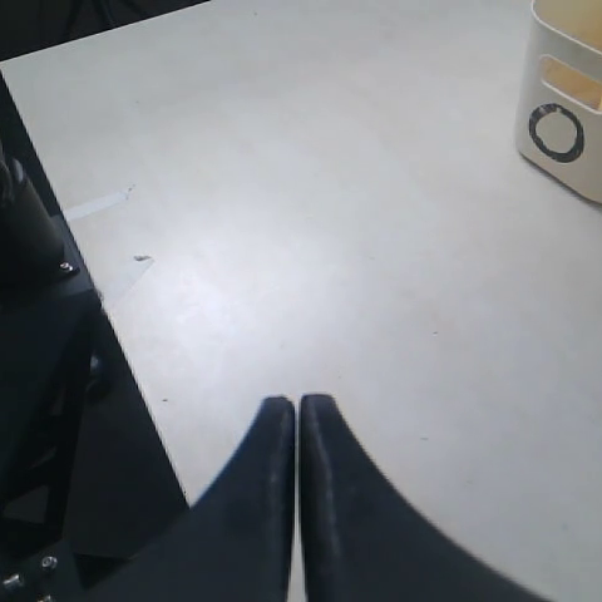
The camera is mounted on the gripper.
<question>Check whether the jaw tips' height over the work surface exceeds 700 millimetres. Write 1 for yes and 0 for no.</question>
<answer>0</answer>
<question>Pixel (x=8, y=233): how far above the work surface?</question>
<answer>86 millimetres</answer>
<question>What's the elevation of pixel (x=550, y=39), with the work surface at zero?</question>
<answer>136 millimetres</answer>
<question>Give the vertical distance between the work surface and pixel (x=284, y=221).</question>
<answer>0 millimetres</answer>
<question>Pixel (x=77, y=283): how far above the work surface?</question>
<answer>16 millimetres</answer>
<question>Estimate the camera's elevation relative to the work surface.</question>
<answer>403 millimetres</answer>
